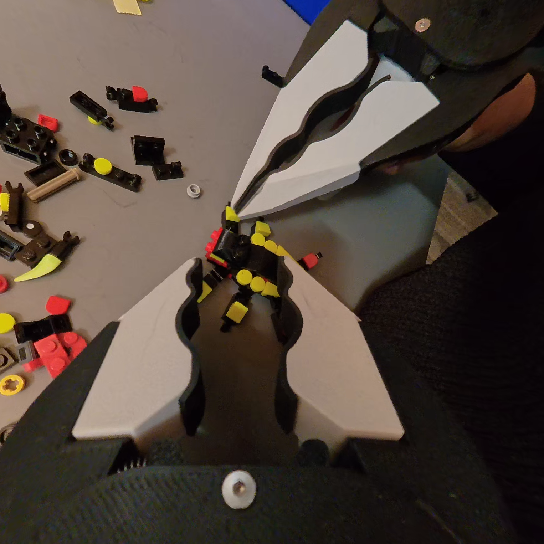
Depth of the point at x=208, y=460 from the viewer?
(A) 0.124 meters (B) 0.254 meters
(A) 0.124 meters
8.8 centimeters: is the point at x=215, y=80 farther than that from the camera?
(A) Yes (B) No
(A) Yes
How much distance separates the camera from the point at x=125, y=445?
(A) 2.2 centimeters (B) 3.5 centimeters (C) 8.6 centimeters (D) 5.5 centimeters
(D) 5.5 centimeters
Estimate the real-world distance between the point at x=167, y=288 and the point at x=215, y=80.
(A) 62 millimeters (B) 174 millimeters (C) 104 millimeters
(B) 174 millimeters
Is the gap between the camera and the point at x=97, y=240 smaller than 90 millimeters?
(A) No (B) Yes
(A) No
